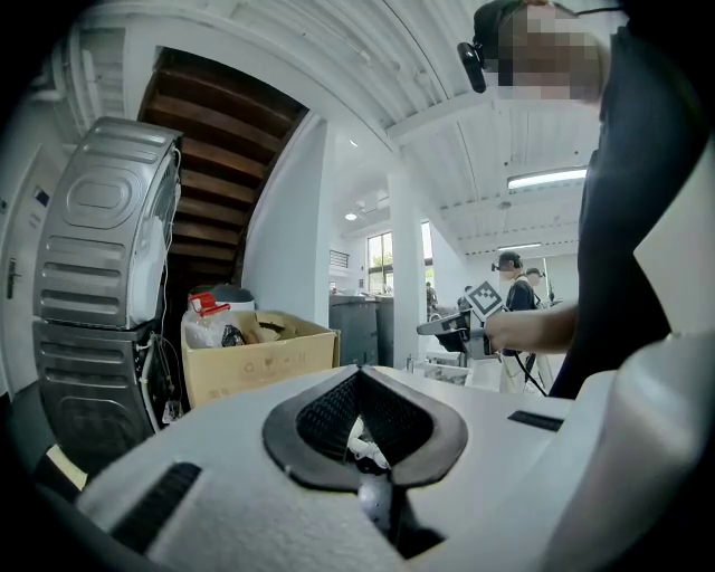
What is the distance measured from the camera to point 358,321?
1.263 metres

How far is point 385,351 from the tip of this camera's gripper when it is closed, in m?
1.665

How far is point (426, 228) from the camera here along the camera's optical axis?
6064 millimetres

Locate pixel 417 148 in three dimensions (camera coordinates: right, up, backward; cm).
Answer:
(66.7, 152.3, -154.3)

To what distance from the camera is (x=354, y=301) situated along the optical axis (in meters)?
1.235

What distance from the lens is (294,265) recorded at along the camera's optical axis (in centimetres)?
105.0

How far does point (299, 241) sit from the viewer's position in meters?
1.027

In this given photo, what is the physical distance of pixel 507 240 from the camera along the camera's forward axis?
11.511 feet

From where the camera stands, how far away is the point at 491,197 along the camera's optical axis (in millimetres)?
2195

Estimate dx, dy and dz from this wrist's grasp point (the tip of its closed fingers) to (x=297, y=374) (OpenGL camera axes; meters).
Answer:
(-0.221, -0.273, -0.424)

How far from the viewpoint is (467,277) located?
515.8cm

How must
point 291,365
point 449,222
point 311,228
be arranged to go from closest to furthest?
1. point 291,365
2. point 311,228
3. point 449,222

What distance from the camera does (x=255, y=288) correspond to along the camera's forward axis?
1.621m

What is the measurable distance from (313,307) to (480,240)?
16.037 ft

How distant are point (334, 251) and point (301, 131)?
17.030 ft

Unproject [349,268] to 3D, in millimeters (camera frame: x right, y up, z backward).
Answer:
(-359, 569, -6730)

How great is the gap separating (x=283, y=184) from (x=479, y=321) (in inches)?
69.96

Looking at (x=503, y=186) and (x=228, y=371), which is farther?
(x=503, y=186)

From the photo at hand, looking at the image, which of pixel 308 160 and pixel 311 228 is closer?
pixel 311 228

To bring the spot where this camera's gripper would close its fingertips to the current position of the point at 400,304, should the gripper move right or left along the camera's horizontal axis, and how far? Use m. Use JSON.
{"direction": "right", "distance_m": 0.371}

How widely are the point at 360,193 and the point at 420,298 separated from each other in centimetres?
440.5

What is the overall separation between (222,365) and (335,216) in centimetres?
647.2

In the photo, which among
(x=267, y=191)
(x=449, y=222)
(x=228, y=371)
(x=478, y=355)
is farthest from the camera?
(x=449, y=222)

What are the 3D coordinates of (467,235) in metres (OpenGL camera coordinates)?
(2.857, 1.246, -3.866)

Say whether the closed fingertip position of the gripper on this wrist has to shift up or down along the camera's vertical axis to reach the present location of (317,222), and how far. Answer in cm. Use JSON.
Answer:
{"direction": "up", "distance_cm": 39.5}

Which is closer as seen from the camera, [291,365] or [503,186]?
[291,365]

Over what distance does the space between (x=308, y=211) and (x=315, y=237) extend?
8.81 inches
